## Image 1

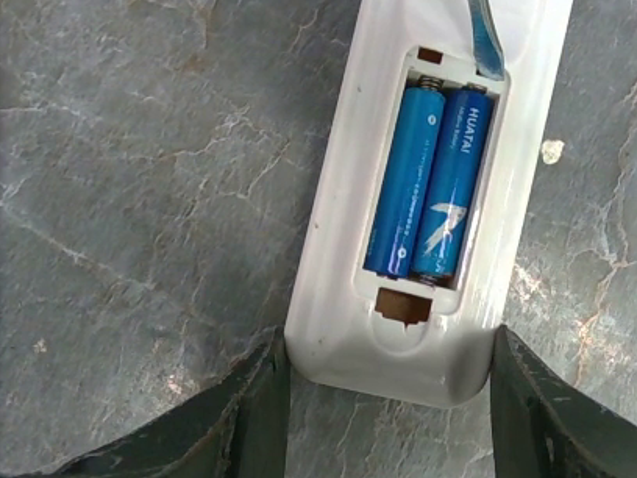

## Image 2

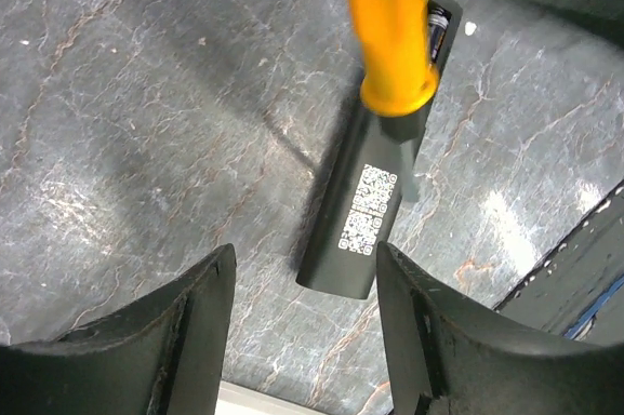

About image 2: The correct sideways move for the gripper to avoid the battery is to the left.
